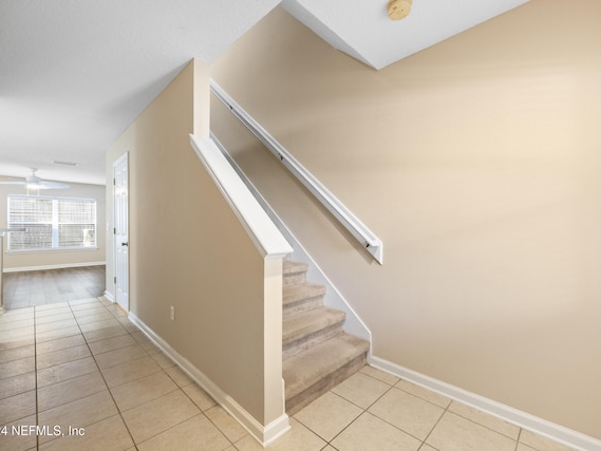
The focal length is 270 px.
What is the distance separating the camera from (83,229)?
7.90 m

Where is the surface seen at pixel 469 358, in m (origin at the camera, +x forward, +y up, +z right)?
(1.68, -0.84, 1.06)

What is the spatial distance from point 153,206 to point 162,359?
139cm

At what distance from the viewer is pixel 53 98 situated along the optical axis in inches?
103

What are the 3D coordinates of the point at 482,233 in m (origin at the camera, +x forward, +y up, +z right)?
(1.64, -0.05, 1.12)

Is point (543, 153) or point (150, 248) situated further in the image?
point (150, 248)

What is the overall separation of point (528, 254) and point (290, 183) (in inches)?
80.7

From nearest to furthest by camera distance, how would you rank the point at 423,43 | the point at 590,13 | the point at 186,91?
the point at 590,13 < the point at 423,43 < the point at 186,91

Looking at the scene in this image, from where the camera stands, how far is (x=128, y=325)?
3.10 meters

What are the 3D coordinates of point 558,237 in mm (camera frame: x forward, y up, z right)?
(1404, -61, 1365)

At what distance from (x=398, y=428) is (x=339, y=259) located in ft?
4.06

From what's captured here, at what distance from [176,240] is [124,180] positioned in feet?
6.24

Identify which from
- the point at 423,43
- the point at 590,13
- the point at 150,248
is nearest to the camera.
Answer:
the point at 590,13

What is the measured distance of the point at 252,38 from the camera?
3567 millimetres

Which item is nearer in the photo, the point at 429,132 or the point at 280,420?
the point at 280,420

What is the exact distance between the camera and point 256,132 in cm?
320

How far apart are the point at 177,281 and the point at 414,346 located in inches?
74.4

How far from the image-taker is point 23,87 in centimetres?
240

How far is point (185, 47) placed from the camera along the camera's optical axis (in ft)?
6.25

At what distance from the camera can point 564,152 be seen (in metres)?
1.38

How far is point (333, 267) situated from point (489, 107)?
161 centimetres

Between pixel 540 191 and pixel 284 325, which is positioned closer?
pixel 540 191

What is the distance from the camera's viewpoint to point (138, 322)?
3035mm
